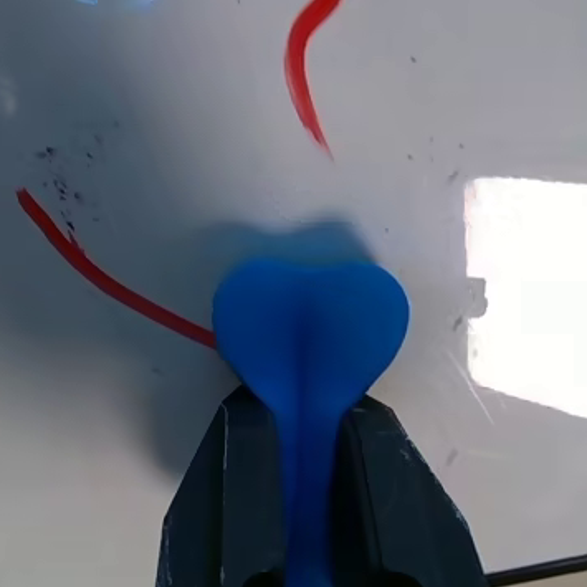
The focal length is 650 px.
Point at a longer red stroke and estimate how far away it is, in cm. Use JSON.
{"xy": [108, 285], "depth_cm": 12.2}
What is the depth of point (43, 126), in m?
0.108
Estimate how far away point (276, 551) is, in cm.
7.9
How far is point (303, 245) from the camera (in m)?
0.118
